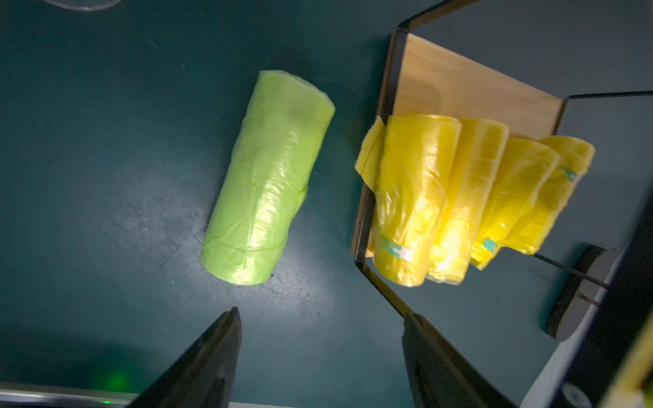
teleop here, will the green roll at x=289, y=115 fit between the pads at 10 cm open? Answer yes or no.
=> yes
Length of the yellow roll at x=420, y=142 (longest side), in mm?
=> around 125 mm
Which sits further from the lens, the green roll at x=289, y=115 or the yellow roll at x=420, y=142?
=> the yellow roll
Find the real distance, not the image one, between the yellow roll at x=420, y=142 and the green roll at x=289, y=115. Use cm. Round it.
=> around 9 cm
